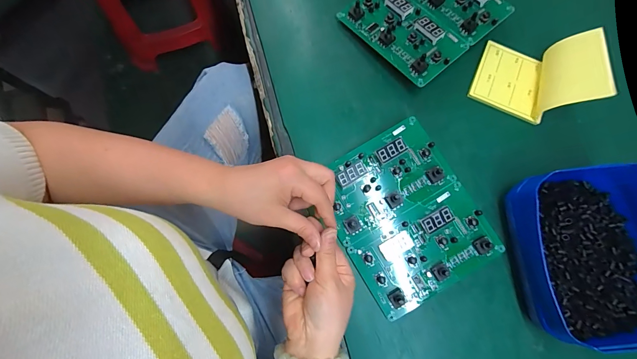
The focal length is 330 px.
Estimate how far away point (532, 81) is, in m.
0.403
